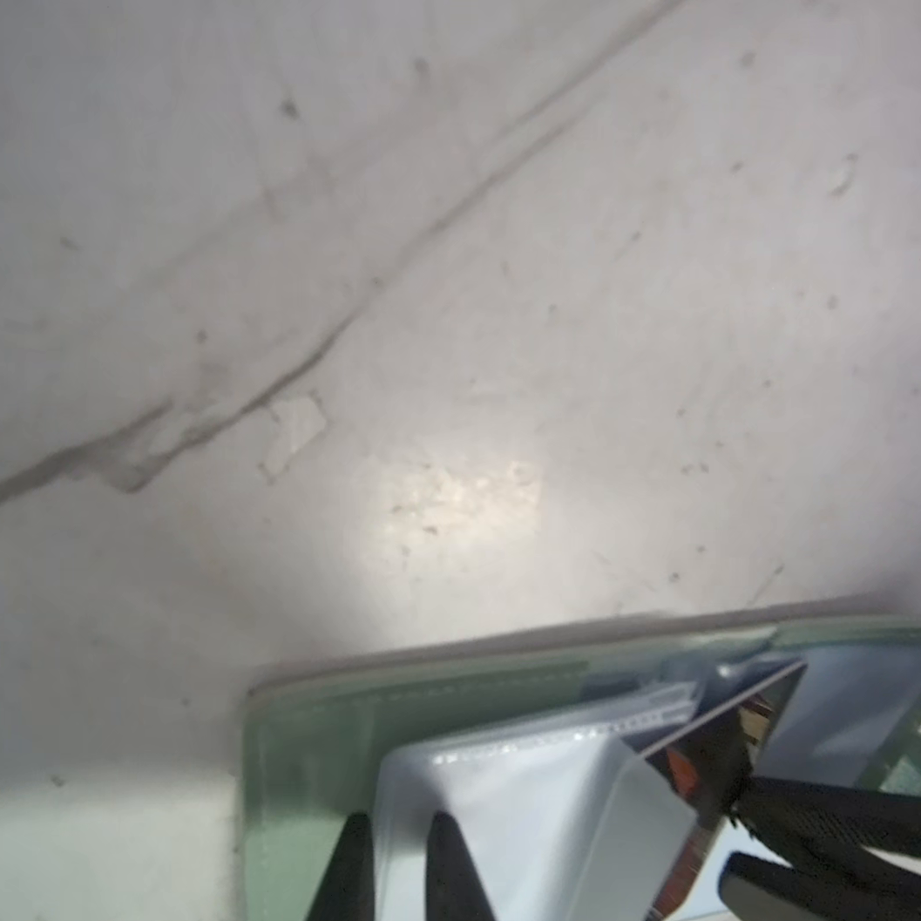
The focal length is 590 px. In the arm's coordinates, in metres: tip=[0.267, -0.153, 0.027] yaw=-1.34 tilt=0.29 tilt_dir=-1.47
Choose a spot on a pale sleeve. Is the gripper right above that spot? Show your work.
Pale sleeve: pixel (501, 816)
Where the gripper would land: (399, 798)
Error right in the image ≈ 0.021 m
Error up in the image ≈ -0.013 m
Image right, in the arm's axes = (cos(yaw), sin(yaw)) = (cos(-1.34), sin(-1.34)) = (0.229, -0.973)
Image up, in the arm's axes = (-sin(yaw), cos(yaw)) = (0.973, 0.229)
Move = error right × image right + error up × image up = 0.021 × (0.229, -0.973) + (-0.013) × (0.973, 0.229) = (-0.008, -0.023) m
Goal = tip + move = (0.267, -0.153) + (-0.008, -0.023) = (0.259, -0.176) m
Length of the move = √((-0.008)² + (-0.023)²) = 0.024 m
Lined up (within 0.02 m)? 0.024 ≥ 0.02, so no
